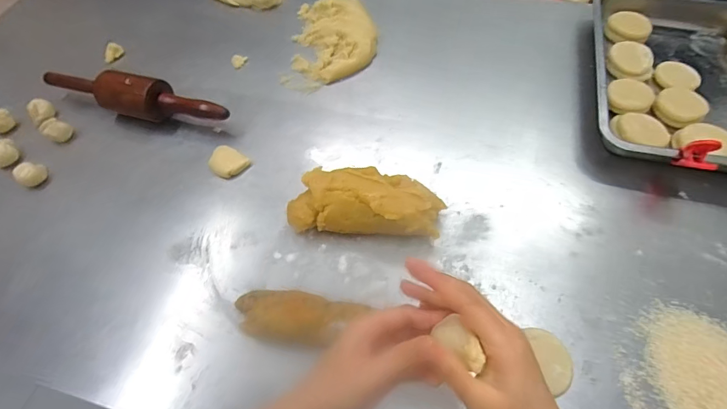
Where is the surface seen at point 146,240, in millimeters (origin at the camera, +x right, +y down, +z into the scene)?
(-268, 45, 491)

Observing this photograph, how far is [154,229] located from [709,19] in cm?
90.0

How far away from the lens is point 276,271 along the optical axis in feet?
1.54

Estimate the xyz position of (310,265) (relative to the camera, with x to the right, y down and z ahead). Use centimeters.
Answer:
(-6.3, 7.2, 47.0)

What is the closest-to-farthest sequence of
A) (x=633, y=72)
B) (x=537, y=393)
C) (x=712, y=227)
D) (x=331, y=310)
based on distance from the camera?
(x=537, y=393) < (x=331, y=310) < (x=712, y=227) < (x=633, y=72)

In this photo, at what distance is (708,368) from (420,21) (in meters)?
0.59

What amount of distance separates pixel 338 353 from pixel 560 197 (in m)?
0.36

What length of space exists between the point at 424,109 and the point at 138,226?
0.42 metres

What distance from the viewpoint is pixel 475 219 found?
0.50 meters

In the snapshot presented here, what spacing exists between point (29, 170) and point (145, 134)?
14.7 centimetres

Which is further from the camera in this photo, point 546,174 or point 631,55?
point 631,55

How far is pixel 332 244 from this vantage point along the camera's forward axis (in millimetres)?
486

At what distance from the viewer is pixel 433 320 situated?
0.993 ft

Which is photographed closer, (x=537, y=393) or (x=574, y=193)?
(x=537, y=393)

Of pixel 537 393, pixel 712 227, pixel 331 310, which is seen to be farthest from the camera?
pixel 712 227

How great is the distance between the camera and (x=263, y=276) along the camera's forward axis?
1.533 feet

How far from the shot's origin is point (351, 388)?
268mm

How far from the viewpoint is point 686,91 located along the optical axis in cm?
56.2

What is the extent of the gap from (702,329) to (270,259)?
47.8 centimetres

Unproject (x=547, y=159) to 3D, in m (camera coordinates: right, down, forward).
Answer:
(0.250, -0.061, 0.537)

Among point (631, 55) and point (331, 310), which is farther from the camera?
point (631, 55)

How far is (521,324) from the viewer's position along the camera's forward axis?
1.417ft

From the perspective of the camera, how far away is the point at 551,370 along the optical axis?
39.6 centimetres
